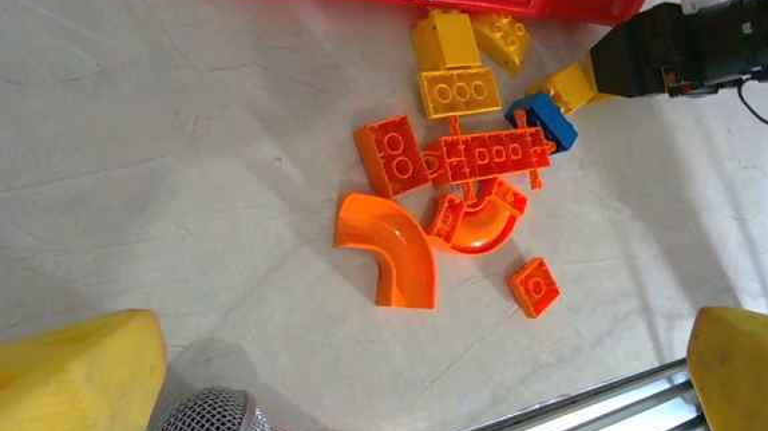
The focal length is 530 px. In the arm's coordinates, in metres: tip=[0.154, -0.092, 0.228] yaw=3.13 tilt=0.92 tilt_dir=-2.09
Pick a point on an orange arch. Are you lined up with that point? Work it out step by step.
Orange arch: at (388, 244)
Going straight down, the gripper lands at: (192, 318)
Gap right in the image ≈ 0.106 m
Gap up in the image ≈ 0.042 m
Image right, in the arm's axes = (cos(yaw), sin(yaw)) = (cos(3.13), sin(3.13)) = (-1.000, 0.012)
Image up, in the arm's axes = (-sin(yaw), cos(yaw)) = (-0.012, -1.000)
Move = gap right × image right + gap up × image up = 0.106 × (-1.000, 0.012) + 0.042 × (-0.012, -1.000) = (-0.107, -0.041) m
Goal = tip + move = (0.154, -0.092) + (-0.107, -0.041) = (0.047, -0.133) m
Distance to move = √((-0.107)² + (-0.041)²) = 0.115 m
Lined up (within 0.02 m)? 0.115 ≥ 0.02, so no
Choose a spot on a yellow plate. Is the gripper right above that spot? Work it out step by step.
Yellow plate: at (459, 93)
Going straight down, the gripper lands at: (192, 318)
Gap right in the image ≈ 0.156 m
Gap up in the image ≈ 0.150 m
Image right, in the arm's axes = (cos(yaw), sin(yaw)) = (cos(3.13), sin(3.13)) = (-1.000, 0.012)
Image up, in the arm's axes = (-sin(yaw), cos(yaw)) = (-0.012, -1.000)
Move = gap right × image right + gap up × image up = 0.156 × (-1.000, 0.012) + 0.150 × (-0.012, -1.000) = (-0.158, -0.148) m
Goal = tip + move = (0.154, -0.092) + (-0.158, -0.148) = (-0.004, -0.240) m
Distance to move = √((-0.158)² + (-0.148)²) = 0.216 m
Lined up (within 0.02 m)? 0.216 ≥ 0.02, so no
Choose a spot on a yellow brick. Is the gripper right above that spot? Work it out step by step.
Yellow brick: at (576, 83)
Going straight down, the gripper lands at: (192, 318)
Gap right in the image ≈ 0.263 m
Gap up in the image ≈ 0.177 m
Image right, in the arm's axes = (cos(yaw), sin(yaw)) = (cos(3.13), sin(3.13)) = (-1.000, 0.012)
Image up, in the arm's axes = (-sin(yaw), cos(yaw)) = (-0.012, -1.000)
Move = gap right × image right + gap up × image up = 0.263 × (-1.000, 0.012) + 0.177 × (-0.012, -1.000) = (-0.265, -0.174) m
Goal = tip + move = (0.154, -0.092) + (-0.265, -0.174) = (-0.111, -0.266) m
Distance to move = √((-0.265)² + (-0.174)²) = 0.317 m
Lined up (within 0.02 m)? 0.317 ≥ 0.02, so no
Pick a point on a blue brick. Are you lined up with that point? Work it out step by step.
Blue brick: at (542, 121)
Going straight down, the gripper lands at: (192, 318)
Gap right in the image ≈ 0.226 m
Gap up in the image ≈ 0.140 m
Image right, in the arm's axes = (cos(yaw), sin(yaw)) = (cos(3.13), sin(3.13)) = (-1.000, 0.012)
Image up, in the arm's axes = (-sin(yaw), cos(yaw)) = (-0.012, -1.000)
Move = gap right × image right + gap up × image up = 0.226 × (-1.000, 0.012) + 0.140 × (-0.012, -1.000) = (-0.228, -0.137) m
Goal = tip + move = (0.154, -0.092) + (-0.228, -0.137) = (-0.074, -0.229) m
Distance to move = √((-0.228)² + (-0.137)²) = 0.266 m
Lined up (within 0.02 m)? 0.266 ≥ 0.02, so no
